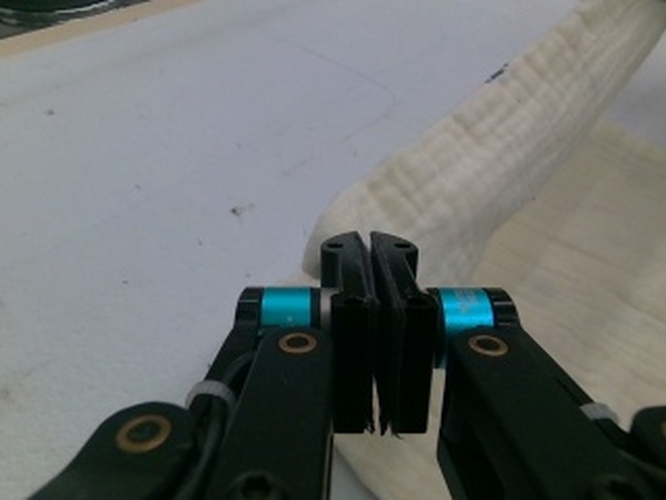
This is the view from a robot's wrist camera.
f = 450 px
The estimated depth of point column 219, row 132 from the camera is 29.0 centimeters.
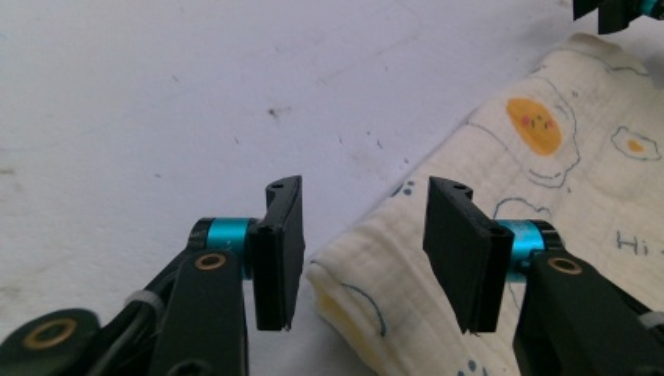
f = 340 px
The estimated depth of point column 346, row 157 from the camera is 17.2 centimeters.
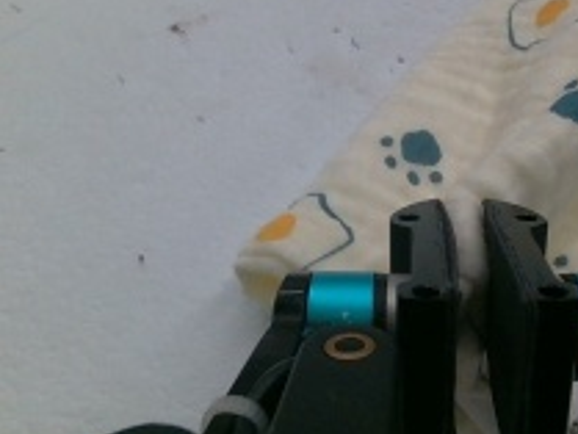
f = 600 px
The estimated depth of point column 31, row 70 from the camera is 20.5 centimeters.
